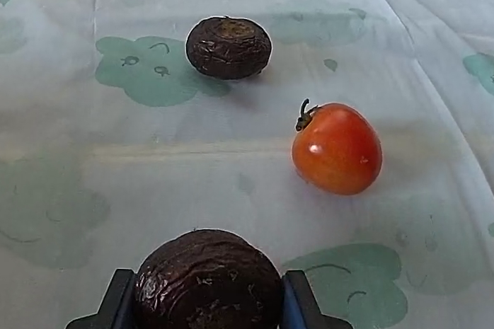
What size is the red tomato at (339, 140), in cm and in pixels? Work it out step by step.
Physical size ≈ 3.2 cm
Opposite edges: (329, 191), (347, 105)
Size in the image = √((347 - 329)² + (191 - 105)²) = 88 px
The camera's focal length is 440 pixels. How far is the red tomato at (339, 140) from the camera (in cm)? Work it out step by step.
Depth = focal length × physical size / size in the image = 440 × 3.2 / 88 = 16.0 cm
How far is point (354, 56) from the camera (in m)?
0.211
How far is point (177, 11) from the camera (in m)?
0.215
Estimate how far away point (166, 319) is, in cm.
10.0
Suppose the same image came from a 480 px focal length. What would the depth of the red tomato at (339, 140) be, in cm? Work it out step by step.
Depth = focal length × physical size / size in the image = 480 × 3.2 / 88 = 17.5 cm
